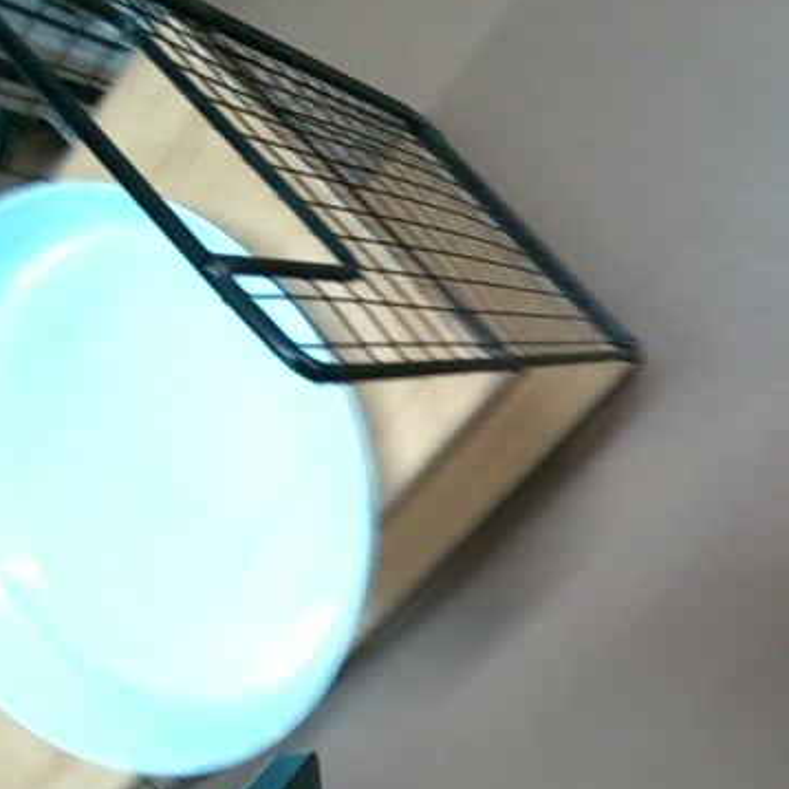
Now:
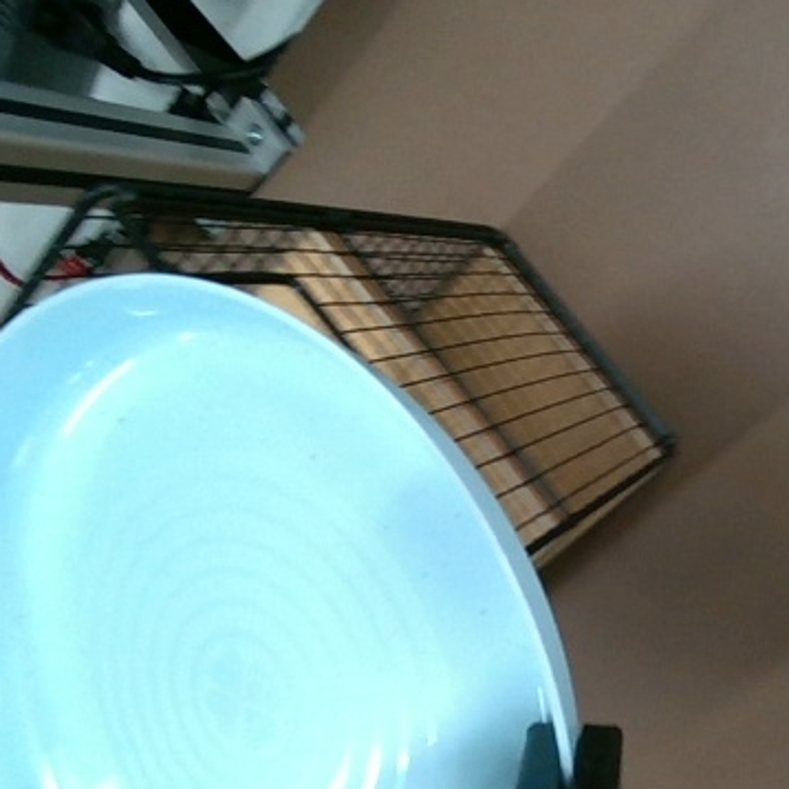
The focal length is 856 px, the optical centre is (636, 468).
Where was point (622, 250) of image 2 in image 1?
[566, 127]
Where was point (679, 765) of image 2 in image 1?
[666, 750]
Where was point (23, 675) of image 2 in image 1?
out of view
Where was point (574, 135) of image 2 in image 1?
[504, 0]
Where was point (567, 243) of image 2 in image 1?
[501, 126]
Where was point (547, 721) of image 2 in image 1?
moved
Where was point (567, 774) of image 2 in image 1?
on the gripper
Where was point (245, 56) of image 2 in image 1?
out of view
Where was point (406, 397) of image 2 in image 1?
moved
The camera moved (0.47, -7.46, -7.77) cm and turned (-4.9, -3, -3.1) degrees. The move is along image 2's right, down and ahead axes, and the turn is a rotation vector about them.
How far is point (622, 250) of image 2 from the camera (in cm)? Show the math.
Match in image 1: (566, 127)
Lens distortion: small
Corrected for the turn = (566, 127) rotated by (4.9, 3, 3.1) degrees = (630, 38)
Shift in y = 38 - 250 = -212 px
Pixels from centre = 38 - 468 = -430 px
Depth = (focal length · move down - pixels from centre · move ahead) / shift = (856 · (-7.46) - (-430) · (-7.77)) / (-212) = (-6385.76 - 3341.1) / (-212) = -9726.86 / (-212) = 45.9 cm
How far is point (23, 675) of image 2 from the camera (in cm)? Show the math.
Match in image 1: out of view, so can't triangulate
Estimated depth ≈ 22.5 cm
